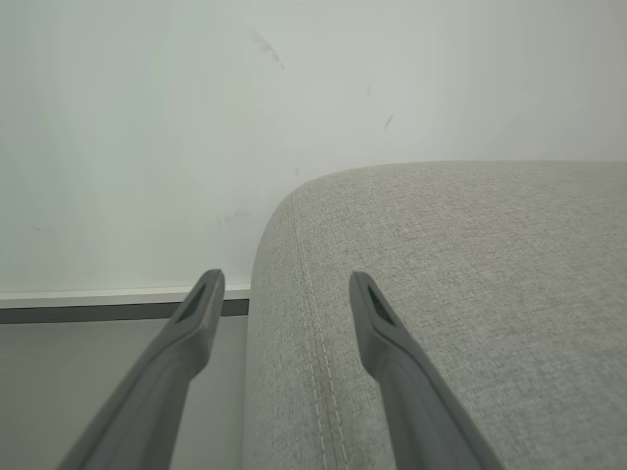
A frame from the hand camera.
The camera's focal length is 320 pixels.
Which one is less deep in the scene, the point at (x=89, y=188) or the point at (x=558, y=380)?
point at (x=558, y=380)
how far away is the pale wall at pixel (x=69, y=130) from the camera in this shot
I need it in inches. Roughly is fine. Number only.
15
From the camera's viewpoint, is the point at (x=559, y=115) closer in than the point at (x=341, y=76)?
no
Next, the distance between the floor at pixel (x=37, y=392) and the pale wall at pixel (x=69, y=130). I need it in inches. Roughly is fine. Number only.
15
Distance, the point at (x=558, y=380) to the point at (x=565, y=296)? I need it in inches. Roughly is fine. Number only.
2
